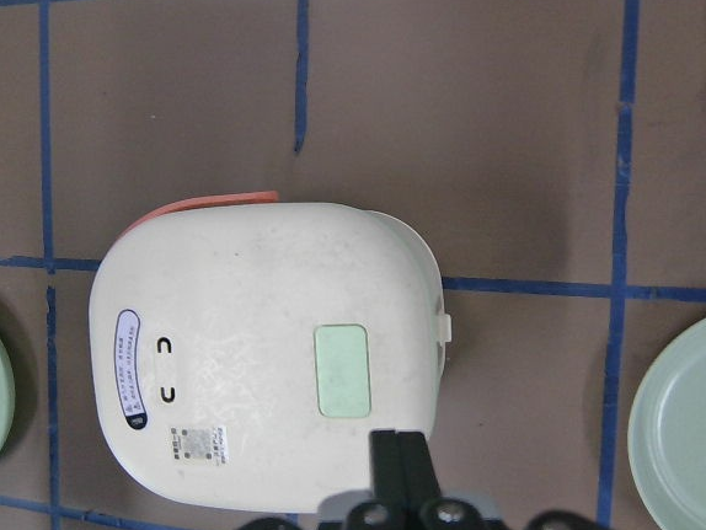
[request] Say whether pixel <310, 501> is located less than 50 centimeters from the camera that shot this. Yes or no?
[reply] yes
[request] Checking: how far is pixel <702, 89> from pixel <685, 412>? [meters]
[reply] 0.227 meters
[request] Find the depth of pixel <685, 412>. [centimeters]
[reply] 39.9 centimeters
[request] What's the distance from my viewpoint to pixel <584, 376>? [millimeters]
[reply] 425 millimeters
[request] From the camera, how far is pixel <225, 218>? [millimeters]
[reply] 291 millimeters
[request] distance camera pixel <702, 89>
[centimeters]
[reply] 38.8 centimeters
